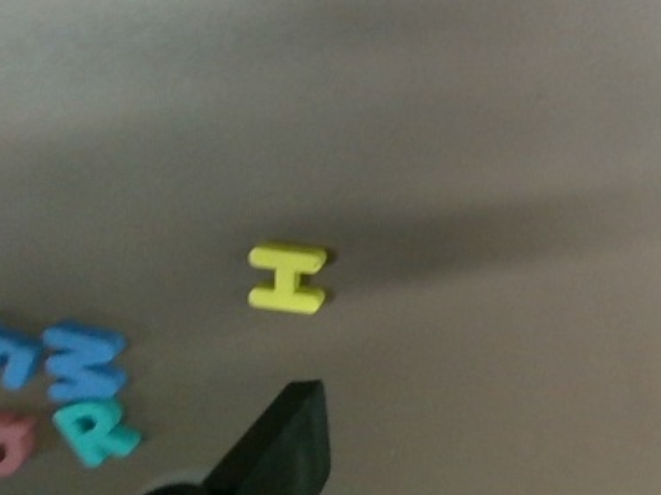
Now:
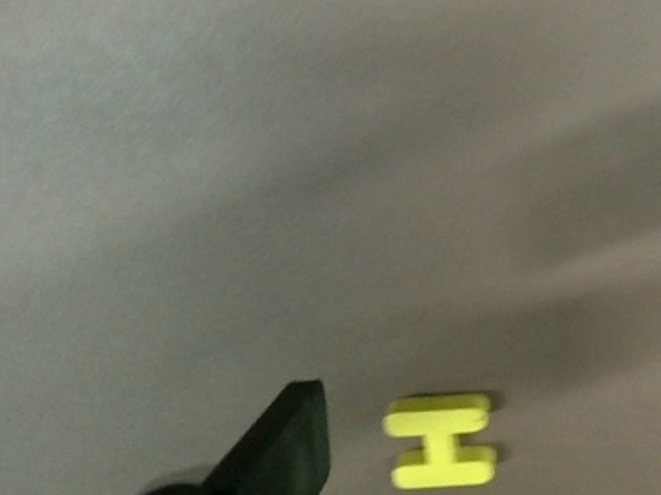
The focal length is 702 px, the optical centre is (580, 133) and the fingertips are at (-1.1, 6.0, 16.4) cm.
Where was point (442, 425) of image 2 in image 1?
[290, 264]
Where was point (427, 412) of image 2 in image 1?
[281, 252]
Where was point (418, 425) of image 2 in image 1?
[272, 260]
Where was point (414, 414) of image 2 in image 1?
[272, 252]
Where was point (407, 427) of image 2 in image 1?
[264, 260]
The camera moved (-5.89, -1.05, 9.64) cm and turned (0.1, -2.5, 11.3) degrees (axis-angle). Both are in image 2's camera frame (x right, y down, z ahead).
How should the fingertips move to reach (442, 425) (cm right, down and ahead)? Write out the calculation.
Same point in image 1: (290, 264)
Lens distortion: small
With the camera's turn undone = (290, 264) rotated by (-0.1, 2.5, -11.3) degrees = (356, 314)
Shift in y = 314 - 425 = -111 px
Pixels from centre = 314 - 133 = 181 px
Depth = (focal length * move down - pixels from centre * move ahead) / shift = (702 * (-1.05) - 181 * 9.64) / (-111) = (-737.1 - 1744.84) / (-111) = -2481.94 / (-111) = 22.4 cm
Right of the camera = (x - centre x) * depth / focal length = (442 - 580) * 22.4 / 702 = -4.4 cm
Down from the camera = (y - centre y) * depth / focal length = (425 - 133) * 22.4 / 702 = 9.3 cm
From the fingertips = (right, down, depth) - fingertips = (-4.4, 9.3, 22.4) - (-1.1, 6.0, 16.4) = (-3.3, 3.3, 6.0) cm
Between the fingers? no
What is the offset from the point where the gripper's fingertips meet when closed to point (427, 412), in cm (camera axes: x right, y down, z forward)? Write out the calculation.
Same point in image 1: (281, 252)
Lens distortion: small
With the camera's turn undone = (281, 252) rotated by (-0.1, 2.5, -11.3) degrees = (345, 304)
Shift in y = 304 - 412 = -108 px
Pixels from centre = 304 - 133 = 171 px
Depth = (focal length * move down - pixels from centre * move ahead) / shift = (702 * (-1.05) - 171 * 9.64) / (-108) = (-737.1 - 1648.44) / (-108) = -2385.54 / (-108) = 22.1 cm
Right of the camera = (x - centre x) * depth / focal length = (427 - 580) * 22.1 / 702 = -4.8 cm
Down from the camera = (y - centre y) * depth / focal length = (412 - 133) * 22.1 / 702 = 8.8 cm
From the fingertips = (right, down, depth) - fingertips = (-4.8, 8.8, 22.1) - (-1.1, 6.0, 16.4) = (-3.7, 2.8, 5.7) cm
Between the fingers? no
